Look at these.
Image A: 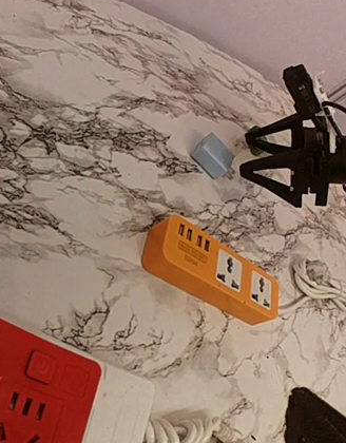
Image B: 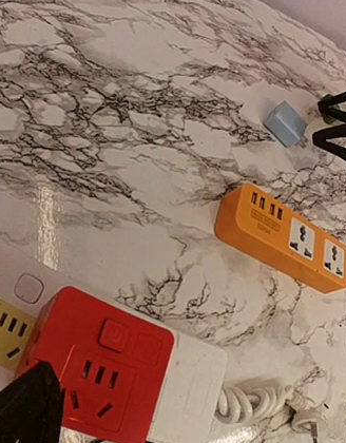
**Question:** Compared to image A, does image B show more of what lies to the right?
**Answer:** no

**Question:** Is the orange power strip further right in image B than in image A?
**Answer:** yes

